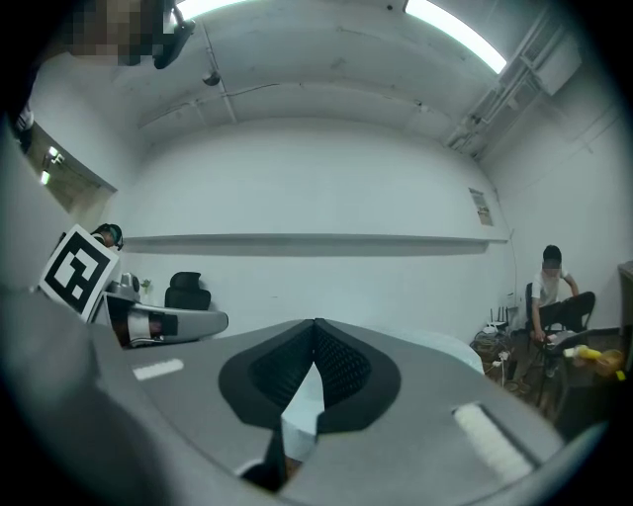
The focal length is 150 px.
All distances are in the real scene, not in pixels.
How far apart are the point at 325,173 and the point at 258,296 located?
4.165ft

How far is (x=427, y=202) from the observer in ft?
4.33

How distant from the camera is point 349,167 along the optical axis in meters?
1.35

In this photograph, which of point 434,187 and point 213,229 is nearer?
point 213,229

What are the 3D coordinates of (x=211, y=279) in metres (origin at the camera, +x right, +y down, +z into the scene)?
(-0.983, 0.279, 1.199)

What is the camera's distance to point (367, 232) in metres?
1.20

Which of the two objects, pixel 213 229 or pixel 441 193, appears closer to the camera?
pixel 213 229

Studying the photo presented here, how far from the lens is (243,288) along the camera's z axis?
119.8 cm

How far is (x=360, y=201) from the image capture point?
1268mm

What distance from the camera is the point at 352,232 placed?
47.00 inches

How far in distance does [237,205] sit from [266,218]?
0.32m

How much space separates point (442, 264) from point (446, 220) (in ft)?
1.53

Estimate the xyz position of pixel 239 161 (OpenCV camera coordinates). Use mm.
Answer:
(-803, -908, 1315)

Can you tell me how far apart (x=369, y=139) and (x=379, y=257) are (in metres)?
1.38

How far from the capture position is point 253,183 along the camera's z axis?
1.26m

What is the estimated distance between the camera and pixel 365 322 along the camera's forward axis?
1155 mm

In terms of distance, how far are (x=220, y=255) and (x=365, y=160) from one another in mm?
1732

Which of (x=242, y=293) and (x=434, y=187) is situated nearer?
(x=242, y=293)

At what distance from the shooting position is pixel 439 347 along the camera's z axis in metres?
0.52

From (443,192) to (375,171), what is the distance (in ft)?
2.94

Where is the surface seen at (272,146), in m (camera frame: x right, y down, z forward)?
(-0.479, -1.094, 1.375)
